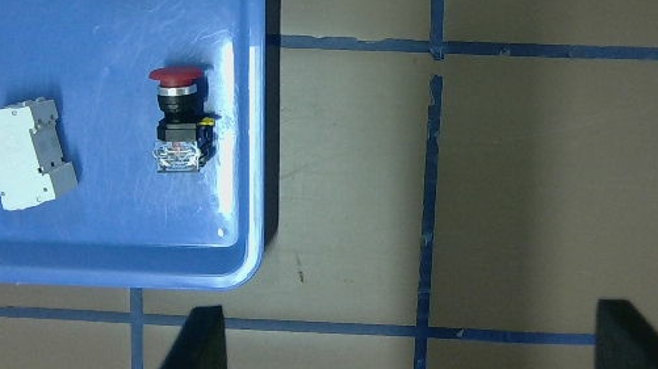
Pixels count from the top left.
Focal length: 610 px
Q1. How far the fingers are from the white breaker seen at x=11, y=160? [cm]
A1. 40.6

